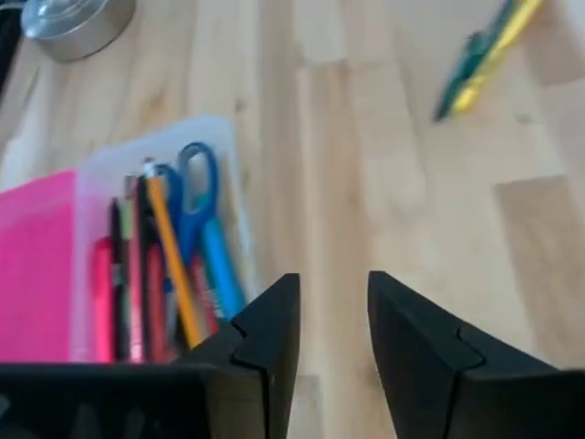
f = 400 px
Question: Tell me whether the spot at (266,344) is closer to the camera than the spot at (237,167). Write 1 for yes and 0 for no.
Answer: 1

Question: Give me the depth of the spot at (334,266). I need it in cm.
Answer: approximately 27.6 cm

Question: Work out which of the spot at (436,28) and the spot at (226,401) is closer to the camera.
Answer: the spot at (226,401)

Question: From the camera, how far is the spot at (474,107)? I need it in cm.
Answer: approximately 29.8 cm

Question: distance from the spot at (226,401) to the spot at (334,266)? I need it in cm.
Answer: approximately 24.0 cm

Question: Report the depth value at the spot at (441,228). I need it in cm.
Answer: approximately 26.8 cm

